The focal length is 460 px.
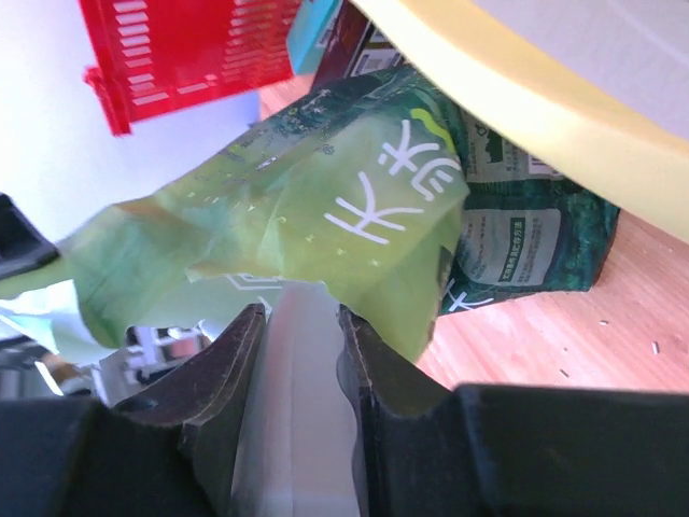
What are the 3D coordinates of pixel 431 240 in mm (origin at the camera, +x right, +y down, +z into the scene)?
(30, -6, 169)

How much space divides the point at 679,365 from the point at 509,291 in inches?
3.23

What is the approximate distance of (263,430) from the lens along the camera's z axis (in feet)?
0.311

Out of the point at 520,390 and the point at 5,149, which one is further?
the point at 5,149

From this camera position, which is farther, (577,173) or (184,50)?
(184,50)

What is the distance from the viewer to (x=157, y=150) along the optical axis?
0.836 meters

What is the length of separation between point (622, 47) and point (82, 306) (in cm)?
23.3

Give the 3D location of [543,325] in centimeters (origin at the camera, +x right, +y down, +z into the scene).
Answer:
(12.7, 4.3, 31.1)

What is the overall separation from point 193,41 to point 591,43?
0.360 m

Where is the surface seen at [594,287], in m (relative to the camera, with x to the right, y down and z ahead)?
(0.138, 0.016, 0.269)

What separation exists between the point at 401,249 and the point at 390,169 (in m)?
0.033

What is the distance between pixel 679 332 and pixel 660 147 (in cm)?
18.8

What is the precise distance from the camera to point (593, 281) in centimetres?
26.4

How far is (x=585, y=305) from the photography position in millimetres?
277

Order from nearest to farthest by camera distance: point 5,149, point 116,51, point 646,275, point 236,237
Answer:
point 236,237 < point 646,275 < point 116,51 < point 5,149

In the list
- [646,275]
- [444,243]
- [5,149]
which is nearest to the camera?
[444,243]

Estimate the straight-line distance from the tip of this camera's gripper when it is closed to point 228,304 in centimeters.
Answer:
5.1

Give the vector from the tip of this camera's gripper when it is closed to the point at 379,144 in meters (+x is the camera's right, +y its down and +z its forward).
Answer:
(0.034, -0.061, 0.034)

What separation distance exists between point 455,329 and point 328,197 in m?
0.261

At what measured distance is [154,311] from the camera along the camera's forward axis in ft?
0.650

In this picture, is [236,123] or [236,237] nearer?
[236,237]

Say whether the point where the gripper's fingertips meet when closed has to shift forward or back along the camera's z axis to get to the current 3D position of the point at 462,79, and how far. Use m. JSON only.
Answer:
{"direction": "back", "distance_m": 0.039}

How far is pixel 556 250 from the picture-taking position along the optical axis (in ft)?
0.818

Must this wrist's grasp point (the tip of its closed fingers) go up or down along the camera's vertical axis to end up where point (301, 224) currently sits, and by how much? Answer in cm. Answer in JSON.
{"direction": "up", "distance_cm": 3.0}

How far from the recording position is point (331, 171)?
18.0 cm

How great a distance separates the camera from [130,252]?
8.56 inches

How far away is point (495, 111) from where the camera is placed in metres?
0.105
